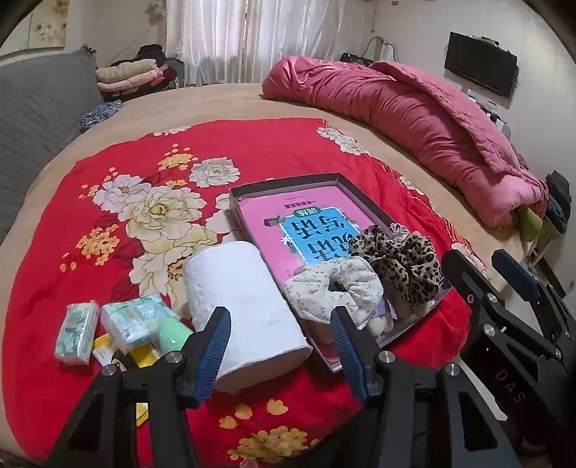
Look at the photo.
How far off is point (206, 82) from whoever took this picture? about 2.19 m
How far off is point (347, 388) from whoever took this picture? about 0.19 m
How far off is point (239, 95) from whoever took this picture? about 1.11 m
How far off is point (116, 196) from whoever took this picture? about 0.39 m
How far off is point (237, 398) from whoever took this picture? about 0.18 m
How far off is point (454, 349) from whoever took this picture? about 0.25 m
